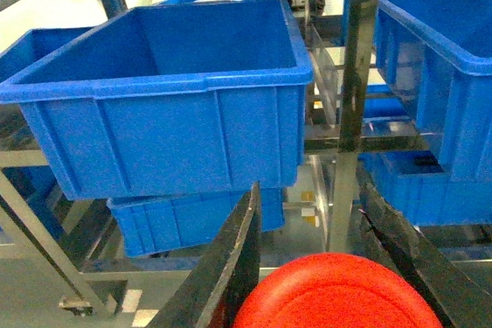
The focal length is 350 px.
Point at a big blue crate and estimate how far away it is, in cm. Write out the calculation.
Position in the image: (181, 108)
Edge pixels: (22, 109), (305, 91)
Size in pixels = sqrt((305 - 22)^2 + (109 - 91)^2) = 284 px
Physical size: about 31.6 cm
Distance from the camera = focal length * physical size / size in pixels = 350 * 31.6 / 284 = 38.9 cm
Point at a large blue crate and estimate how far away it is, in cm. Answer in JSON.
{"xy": [414, 184], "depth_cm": 83.7}
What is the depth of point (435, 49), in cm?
45.2
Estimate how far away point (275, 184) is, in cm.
46.2
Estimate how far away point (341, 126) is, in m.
0.57
